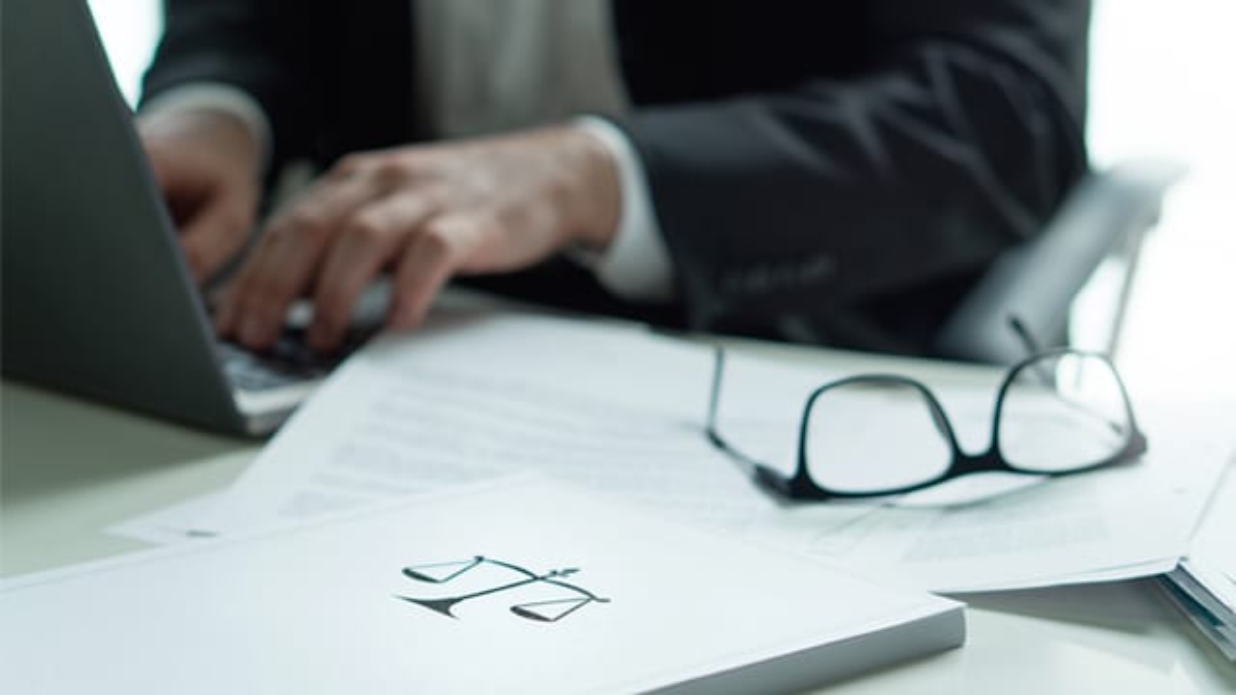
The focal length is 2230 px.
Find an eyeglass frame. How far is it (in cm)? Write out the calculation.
Pixel: (941, 419)
Endpoints: (717, 446), (1134, 419)
Span in pixels = sqrt((1134 - 717)**2 + (446 - 419)**2) = 418 px
Real span ~ 13.3 cm
Distance = focal length * real span / span in pixels = 2230 * 13.3 / 418 = 71.0 cm
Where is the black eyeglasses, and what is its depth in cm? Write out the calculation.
Pixel: (926, 441)
Endpoints: (709, 441), (1130, 410)
Span in pixels = sqrt((1130 - 709)**2 + (441 - 410)**2) = 422 px
Real span ~ 14.5 cm
Distance = focal length * real span / span in pixels = 2230 * 14.5 / 422 = 76.6 cm
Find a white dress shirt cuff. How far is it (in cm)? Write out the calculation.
Pixel: (634, 230)
Endpoints: (609, 122), (644, 300)
Span in pixels = sqrt((644 - 609)**2 + (300 - 122)**2) = 181 px
Real span ~ 8.2 cm
Distance = focal length * real span / span in pixels = 2230 * 8.2 / 181 = 101.0 cm
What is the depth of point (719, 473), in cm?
73.6
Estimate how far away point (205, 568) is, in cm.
62.8
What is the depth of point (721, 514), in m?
0.699
